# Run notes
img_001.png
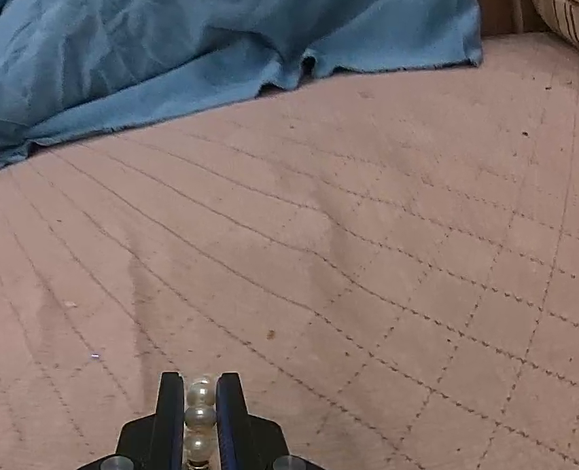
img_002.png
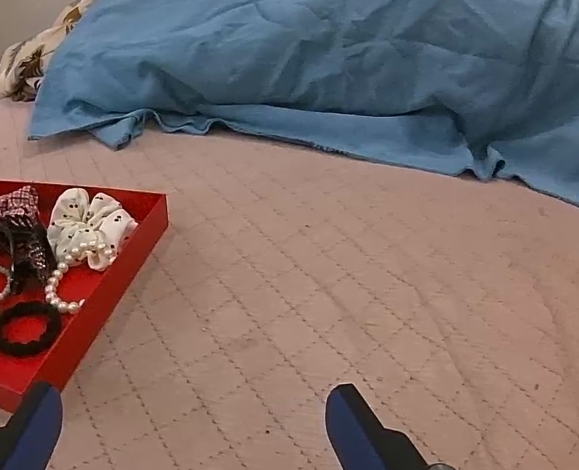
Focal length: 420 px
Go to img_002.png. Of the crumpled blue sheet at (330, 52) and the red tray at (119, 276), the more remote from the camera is the crumpled blue sheet.
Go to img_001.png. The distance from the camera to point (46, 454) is 17 cm.
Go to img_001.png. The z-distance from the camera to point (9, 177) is 49 cm.
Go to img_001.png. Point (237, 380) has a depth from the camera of 11 cm.
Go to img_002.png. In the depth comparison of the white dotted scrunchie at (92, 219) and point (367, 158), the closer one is the white dotted scrunchie at (92, 219).
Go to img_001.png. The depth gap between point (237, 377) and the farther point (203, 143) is 29 cm.
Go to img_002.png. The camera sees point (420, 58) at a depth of 53 cm.
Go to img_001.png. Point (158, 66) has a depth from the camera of 50 cm.
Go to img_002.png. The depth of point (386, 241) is 40 cm.
